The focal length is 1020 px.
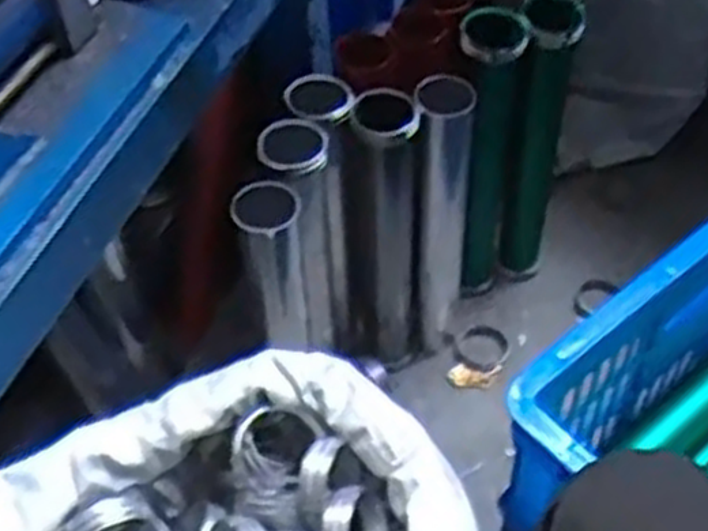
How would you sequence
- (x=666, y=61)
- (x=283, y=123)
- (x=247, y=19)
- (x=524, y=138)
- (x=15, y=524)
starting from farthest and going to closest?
(x=666, y=61) > (x=524, y=138) > (x=283, y=123) > (x=247, y=19) > (x=15, y=524)

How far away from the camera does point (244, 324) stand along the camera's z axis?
0.925m

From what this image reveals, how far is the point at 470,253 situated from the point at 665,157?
35.0 centimetres

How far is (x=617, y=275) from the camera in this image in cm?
123.7

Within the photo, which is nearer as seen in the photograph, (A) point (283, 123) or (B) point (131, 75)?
(B) point (131, 75)

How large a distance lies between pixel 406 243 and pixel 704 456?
0.375 metres

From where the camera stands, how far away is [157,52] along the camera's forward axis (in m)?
0.697

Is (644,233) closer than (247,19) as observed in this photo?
No

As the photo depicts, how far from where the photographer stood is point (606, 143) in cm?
131.0

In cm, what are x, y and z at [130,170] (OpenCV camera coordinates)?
(-14.3, -6.0, 66.8)

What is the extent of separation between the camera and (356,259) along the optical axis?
103.3 centimetres

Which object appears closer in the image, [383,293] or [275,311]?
[275,311]

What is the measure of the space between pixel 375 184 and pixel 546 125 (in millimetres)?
220

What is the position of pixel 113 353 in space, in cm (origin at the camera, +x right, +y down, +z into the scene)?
(-22.3, 8.2, 96.5)

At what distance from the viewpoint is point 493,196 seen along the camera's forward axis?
106.3cm

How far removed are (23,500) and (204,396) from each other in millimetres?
116

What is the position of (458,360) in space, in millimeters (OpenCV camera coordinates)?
(117, 106, 1134)

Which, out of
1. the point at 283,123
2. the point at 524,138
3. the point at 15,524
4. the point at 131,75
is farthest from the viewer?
the point at 524,138

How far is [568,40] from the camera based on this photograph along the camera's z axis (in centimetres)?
93.3

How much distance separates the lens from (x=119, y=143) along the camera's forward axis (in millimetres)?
654

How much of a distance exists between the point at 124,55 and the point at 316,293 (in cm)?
35.2

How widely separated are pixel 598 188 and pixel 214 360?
1.767 ft

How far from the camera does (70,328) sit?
3.043 feet
